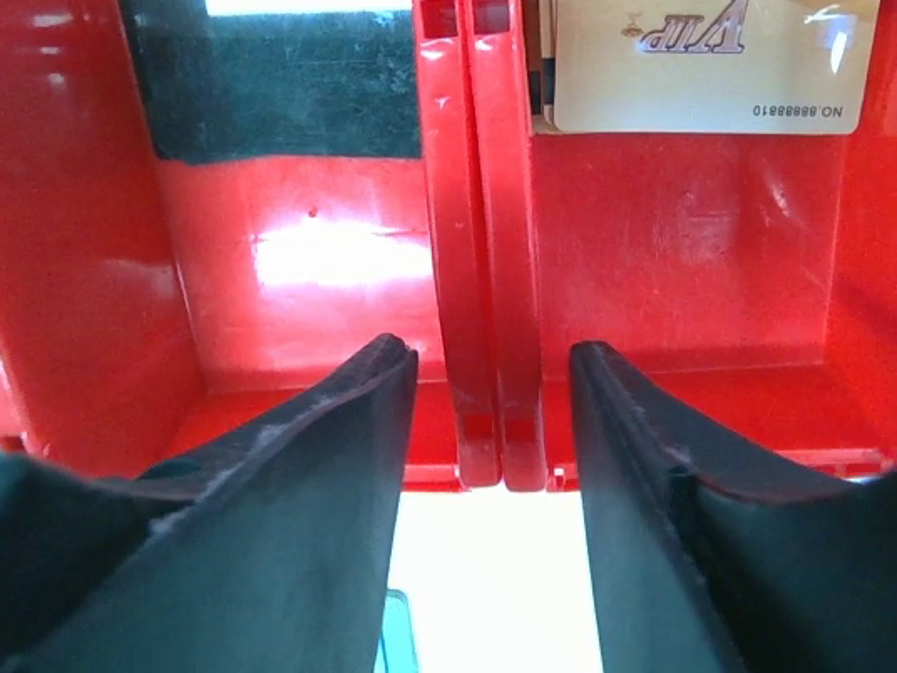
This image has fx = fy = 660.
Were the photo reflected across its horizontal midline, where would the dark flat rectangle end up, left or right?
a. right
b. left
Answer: b.
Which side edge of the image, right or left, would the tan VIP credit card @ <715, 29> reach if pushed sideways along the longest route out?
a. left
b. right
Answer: a.
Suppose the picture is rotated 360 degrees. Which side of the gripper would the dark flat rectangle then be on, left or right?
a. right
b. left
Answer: b.
